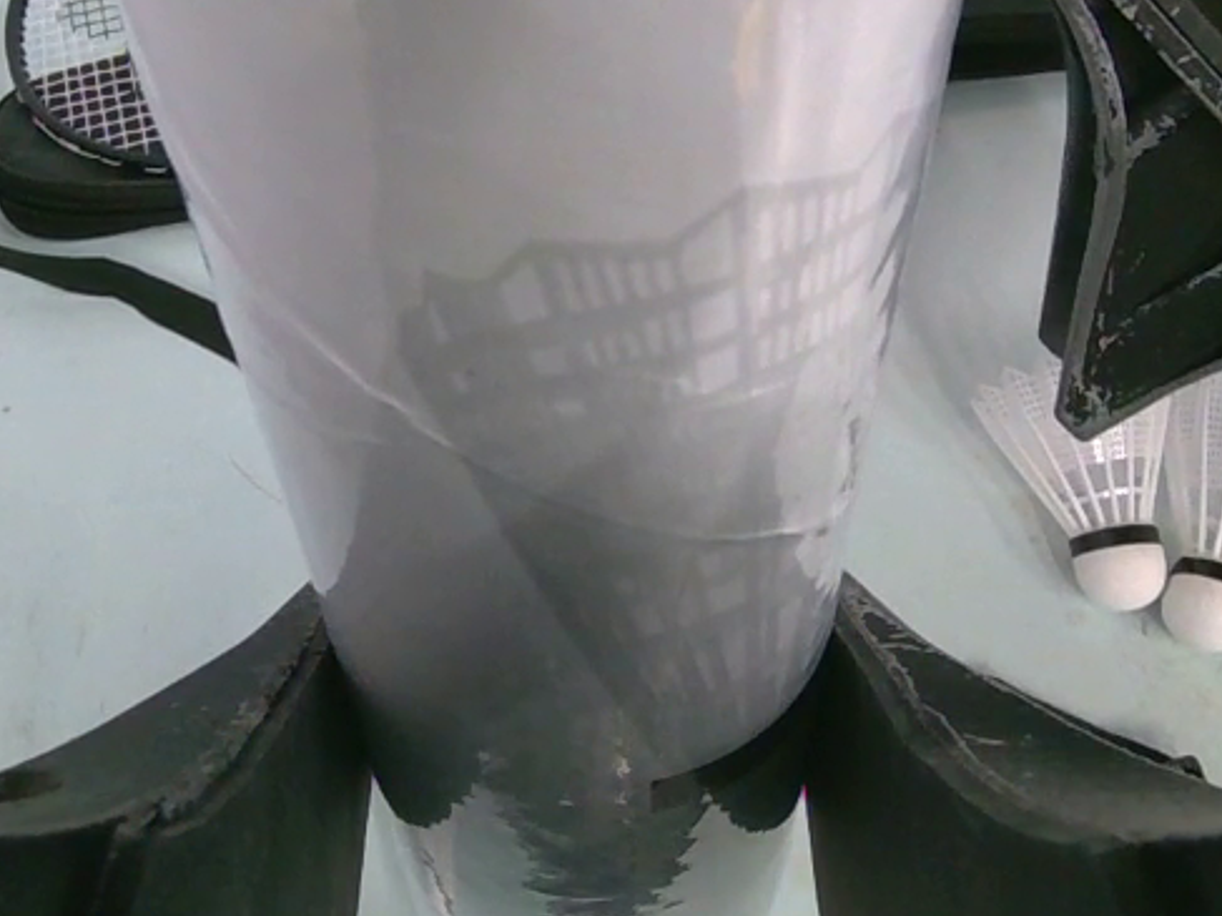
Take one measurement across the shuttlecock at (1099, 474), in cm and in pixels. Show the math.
Real span ~ 4.1 cm
Edge pixels: (1045, 506), (1162, 437)
Apparent span = sqrt((1162 - 1045)**2 + (506 - 437)**2) = 136 px
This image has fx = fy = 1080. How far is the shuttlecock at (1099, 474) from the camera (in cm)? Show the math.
Depth = focal length * real span / apparent span = 1080 * 4.1 / 136 = 32.6 cm
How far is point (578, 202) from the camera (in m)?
0.065
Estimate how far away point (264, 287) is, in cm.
7.4
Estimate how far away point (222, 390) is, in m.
0.396
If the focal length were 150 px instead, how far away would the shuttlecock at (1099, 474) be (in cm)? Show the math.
Depth = focal length * real span / apparent span = 150 * 4.1 / 136 = 4.5 cm
